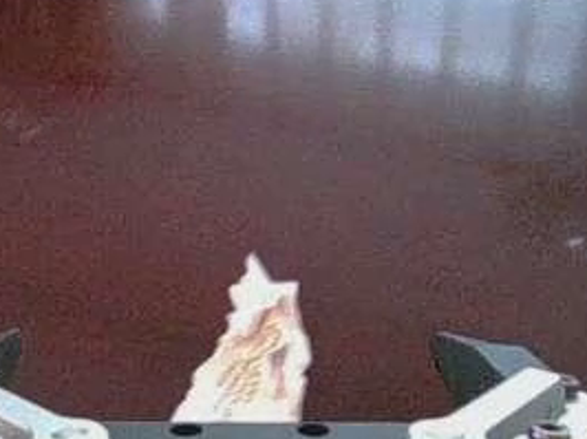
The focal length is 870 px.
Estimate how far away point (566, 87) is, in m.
0.354
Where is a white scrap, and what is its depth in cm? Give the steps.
Position in the image: (248, 354)
Endpoints: (217, 340), (308, 380)
Apparent span = √((308 - 217)² + (380 - 340)²) = 99 px
Actual span ≈ 3.0 cm
Distance = focal length × actual span / apparent span = 870 × 3.0 / 99 = 26.4 cm
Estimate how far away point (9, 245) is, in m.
0.306
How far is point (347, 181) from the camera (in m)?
0.318
